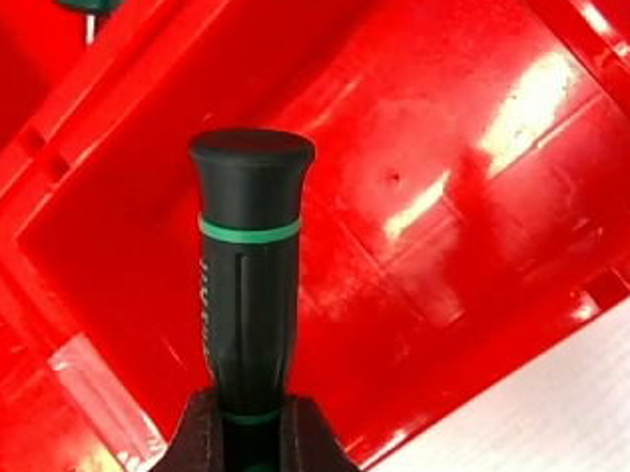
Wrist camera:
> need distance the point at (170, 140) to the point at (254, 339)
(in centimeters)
12.2 centimetres
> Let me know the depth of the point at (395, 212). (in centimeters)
Close to 26.2 centimetres.
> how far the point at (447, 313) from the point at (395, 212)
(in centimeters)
Close to 3.7 centimetres.
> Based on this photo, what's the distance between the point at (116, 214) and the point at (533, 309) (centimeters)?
Estimated: 13.1 centimetres.
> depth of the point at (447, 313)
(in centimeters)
Its depth is about 25.9 centimetres.
